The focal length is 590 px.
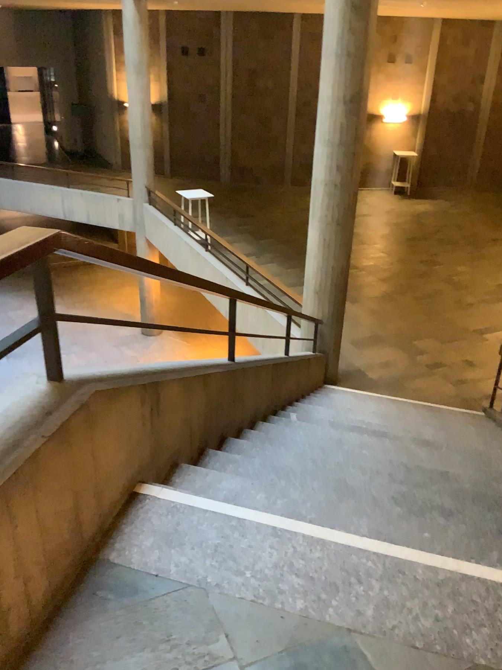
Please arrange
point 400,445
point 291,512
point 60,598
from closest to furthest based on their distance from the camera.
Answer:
1. point 60,598
2. point 291,512
3. point 400,445

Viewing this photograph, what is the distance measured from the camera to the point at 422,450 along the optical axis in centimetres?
353

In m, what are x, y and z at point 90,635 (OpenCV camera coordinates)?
(-0.41, 0.77, 1.54)

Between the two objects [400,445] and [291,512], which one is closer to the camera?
[291,512]

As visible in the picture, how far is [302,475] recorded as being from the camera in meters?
2.63

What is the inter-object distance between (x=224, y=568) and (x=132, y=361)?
841mm

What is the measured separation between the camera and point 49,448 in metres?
1.50

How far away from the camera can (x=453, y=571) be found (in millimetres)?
1762

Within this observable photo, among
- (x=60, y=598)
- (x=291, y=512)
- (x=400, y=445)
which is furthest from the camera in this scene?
(x=400, y=445)

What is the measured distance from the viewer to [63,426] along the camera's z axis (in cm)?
155

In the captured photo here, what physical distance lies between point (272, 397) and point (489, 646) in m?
2.58

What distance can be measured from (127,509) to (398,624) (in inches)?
35.8

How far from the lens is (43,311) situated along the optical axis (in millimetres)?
1579

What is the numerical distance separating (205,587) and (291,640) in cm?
28

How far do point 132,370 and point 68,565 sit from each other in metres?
0.66

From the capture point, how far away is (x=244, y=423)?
3.46 m

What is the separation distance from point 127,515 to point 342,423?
2.44m

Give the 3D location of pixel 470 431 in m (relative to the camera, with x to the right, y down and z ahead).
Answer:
(1.64, 0.72, 4.43)

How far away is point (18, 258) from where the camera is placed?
53.4 inches

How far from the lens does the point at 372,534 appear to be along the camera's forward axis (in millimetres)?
1951

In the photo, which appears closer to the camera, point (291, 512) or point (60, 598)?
point (60, 598)

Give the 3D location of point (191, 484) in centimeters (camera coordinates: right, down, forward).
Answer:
(-23, 59, 234)
